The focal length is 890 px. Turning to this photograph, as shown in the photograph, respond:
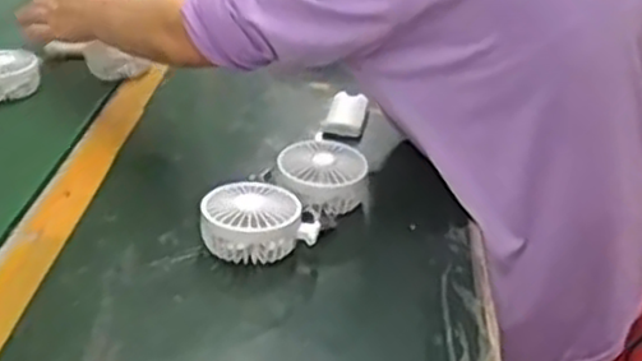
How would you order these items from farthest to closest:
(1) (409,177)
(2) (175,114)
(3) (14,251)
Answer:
(2) (175,114) > (1) (409,177) > (3) (14,251)

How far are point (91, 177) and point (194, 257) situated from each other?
0.175 meters

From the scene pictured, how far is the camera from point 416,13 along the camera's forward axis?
822mm

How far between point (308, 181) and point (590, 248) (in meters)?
0.305

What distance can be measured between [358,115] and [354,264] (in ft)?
0.837

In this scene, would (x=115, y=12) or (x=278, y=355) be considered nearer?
(x=278, y=355)

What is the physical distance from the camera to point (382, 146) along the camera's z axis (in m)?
0.970

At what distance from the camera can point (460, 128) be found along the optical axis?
86.1 centimetres

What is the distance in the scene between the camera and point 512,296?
35.12 inches

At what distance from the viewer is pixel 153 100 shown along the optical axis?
1.049 m

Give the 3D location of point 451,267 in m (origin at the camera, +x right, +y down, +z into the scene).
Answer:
(0.114, 0.075, 0.786)

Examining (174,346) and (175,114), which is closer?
(174,346)

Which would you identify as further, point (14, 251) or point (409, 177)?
point (409, 177)

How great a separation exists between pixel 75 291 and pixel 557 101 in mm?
470

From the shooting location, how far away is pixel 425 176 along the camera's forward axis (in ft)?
2.880

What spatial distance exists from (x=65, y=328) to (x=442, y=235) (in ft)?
1.148

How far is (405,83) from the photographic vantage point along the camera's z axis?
86.0 centimetres

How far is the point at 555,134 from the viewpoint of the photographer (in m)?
0.857

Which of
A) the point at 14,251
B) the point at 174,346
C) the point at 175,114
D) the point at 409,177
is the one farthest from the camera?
the point at 175,114

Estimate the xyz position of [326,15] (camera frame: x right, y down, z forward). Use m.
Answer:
(0.005, -0.151, 0.805)

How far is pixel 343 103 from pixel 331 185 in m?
0.205

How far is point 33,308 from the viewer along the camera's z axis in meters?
0.712

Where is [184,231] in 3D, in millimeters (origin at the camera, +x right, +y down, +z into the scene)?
(-125, 46, 814)
